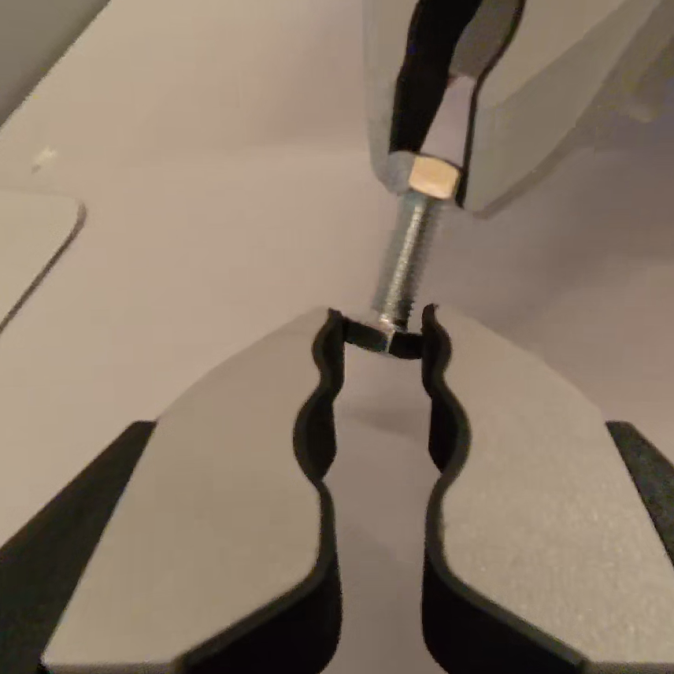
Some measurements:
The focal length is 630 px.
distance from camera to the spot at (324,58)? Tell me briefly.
It's roughly 34.6 centimeters from the lens.
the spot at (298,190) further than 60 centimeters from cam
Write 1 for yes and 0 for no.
0
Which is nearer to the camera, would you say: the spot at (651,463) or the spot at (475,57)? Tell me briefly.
That would be the spot at (651,463).
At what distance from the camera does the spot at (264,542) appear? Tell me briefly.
7.6 centimeters from the camera.
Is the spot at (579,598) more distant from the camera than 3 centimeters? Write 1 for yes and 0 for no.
1
